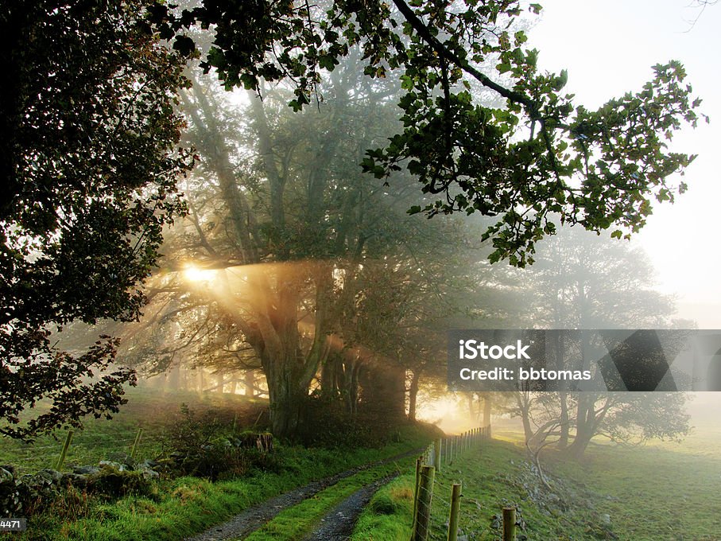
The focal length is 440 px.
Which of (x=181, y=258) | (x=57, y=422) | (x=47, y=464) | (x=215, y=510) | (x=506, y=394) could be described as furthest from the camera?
(x=506, y=394)

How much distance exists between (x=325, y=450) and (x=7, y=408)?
48.3ft

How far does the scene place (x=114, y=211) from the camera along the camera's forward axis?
25.1ft

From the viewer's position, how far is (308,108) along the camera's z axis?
20.4m

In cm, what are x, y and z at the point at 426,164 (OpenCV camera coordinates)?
(67, -108, 450)

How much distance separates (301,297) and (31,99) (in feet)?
65.9

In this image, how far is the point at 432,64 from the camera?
450cm

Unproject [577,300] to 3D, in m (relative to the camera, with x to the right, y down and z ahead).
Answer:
(17.68, 2.43, 35.82)

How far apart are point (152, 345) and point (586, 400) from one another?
3058 cm

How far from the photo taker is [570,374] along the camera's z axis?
32.2 m

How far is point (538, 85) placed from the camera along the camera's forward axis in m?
4.46

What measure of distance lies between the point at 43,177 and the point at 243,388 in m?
66.8

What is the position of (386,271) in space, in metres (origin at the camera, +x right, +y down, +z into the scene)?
(1.12, 0.05, 18.69)

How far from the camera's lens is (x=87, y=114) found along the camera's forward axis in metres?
6.83

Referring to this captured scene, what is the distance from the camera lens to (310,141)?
19.8m

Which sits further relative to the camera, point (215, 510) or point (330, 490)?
point (330, 490)

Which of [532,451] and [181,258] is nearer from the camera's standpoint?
[181,258]

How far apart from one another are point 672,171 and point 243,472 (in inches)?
523

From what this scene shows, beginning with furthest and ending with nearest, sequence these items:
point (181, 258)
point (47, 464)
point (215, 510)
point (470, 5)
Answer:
point (181, 258), point (47, 464), point (215, 510), point (470, 5)

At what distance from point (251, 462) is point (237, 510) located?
3.32 metres

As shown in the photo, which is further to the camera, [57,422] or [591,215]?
[57,422]

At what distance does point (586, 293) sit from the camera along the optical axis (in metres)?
36.0

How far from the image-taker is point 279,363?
2094cm
